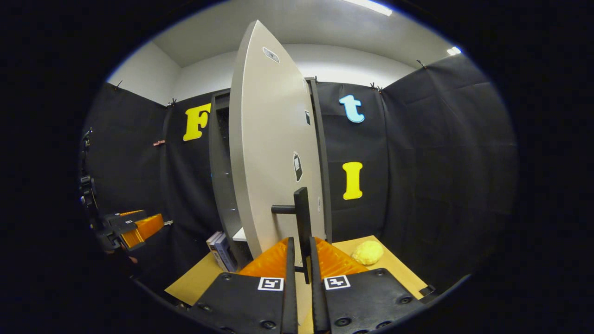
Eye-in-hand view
<question>what is the distance from camera to the spot at pixel (398, 191) minus the distance to the spot at pixel (192, 137)
In cm, please.</question>
<answer>25.8 cm.</answer>
<question>Can you tell if the spot at pixel (202, 99) is more than 50 cm away from the camera? Yes or no?</question>
<answer>Yes</answer>
<question>Measure the spot at pixel (350, 205) to the spot at pixel (221, 232), straight line. In cm, please.</question>
<answer>Looks like 96.0 cm.</answer>
<question>Give me the range from the camera to the spot at pixel (361, 134). In cm, please.</question>
<answer>Close to 108.8 cm.</answer>
<question>What is the distance between the camera and the spot at pixel (391, 156)? In cm, please.</question>
<answer>105.2 cm.</answer>
<question>What's the camera depth reading for the spot at pixel (221, 232)? In cm, please.</question>
<answer>Somewhere near 56.8 cm.</answer>
<question>I want to know how far the spot at pixel (350, 205) is from the camera. In cm, please.</question>
<answer>Its depth is about 112.6 cm.</answer>
<question>How far off is the spot at pixel (202, 99) from the spot at pixel (192, 137)? In cm, please.</question>
<answer>Estimated: 32.7 cm.</answer>
